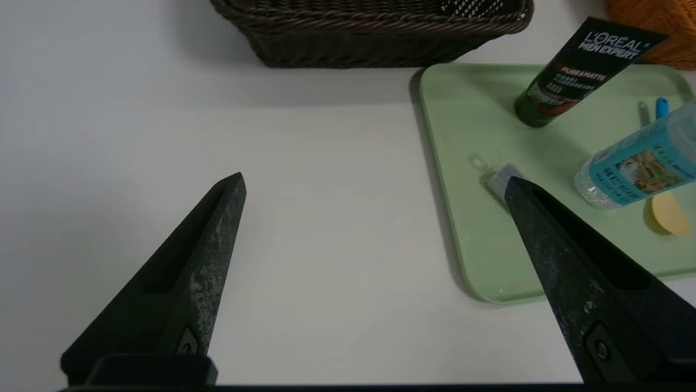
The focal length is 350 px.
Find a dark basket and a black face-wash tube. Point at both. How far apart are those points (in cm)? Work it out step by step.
Dark basket: pixel (305, 33), depth ≈ 29.3 cm
Black face-wash tube: pixel (607, 44), depth ≈ 30.6 cm
Difference across the image ≈ 26.5 cm
Depth difference = 30.6 - 29.3 = 1.3 cm
Distance = √(difference across the image² + depth difference²) = √(26.5² + 1.3²) = 26.5 cm
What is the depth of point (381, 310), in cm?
30.8
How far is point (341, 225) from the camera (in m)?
0.329
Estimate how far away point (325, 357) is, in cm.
28.6
